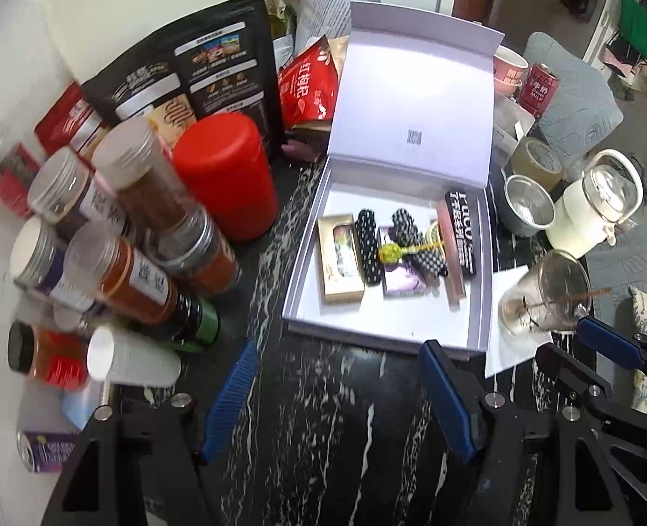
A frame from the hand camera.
What is the true 3D distance from the red canister @ column 227, row 175 to the open lilac box @ column 300, row 278? Tell me briefly.
roughly 14.2 cm
How much is the distance from the gold chocolate box @ column 341, row 259 to the spot at column 468, row 132? Tell me briefly.
Just about 24.9 cm.
Range to the red canister @ column 227, row 175? Tell me briefly.
Roughly 27.1 cm from the viewpoint.
Camera distance of the yellow lollipop @ column 390, row 252? Tell me briefly.
31.8 cm or so.
Estimate how far from the lens the dotted hair clip @ column 368, row 250 is. Tell me briefly.
Roughly 34.2 cm from the viewpoint.
